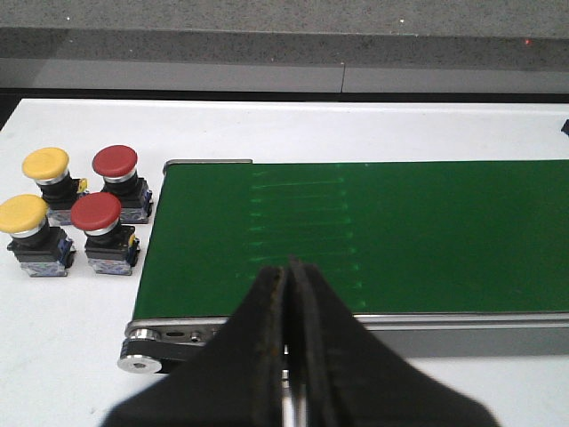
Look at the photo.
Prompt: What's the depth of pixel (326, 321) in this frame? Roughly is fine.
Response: 0.08 metres

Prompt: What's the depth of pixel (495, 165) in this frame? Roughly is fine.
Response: 0.40 metres

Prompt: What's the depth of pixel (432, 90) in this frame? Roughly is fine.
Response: 0.57 metres

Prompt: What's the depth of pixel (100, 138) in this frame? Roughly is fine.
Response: 0.51 metres

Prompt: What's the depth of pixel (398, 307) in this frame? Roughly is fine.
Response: 0.30 metres

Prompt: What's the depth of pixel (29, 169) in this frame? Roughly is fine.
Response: 0.37 metres

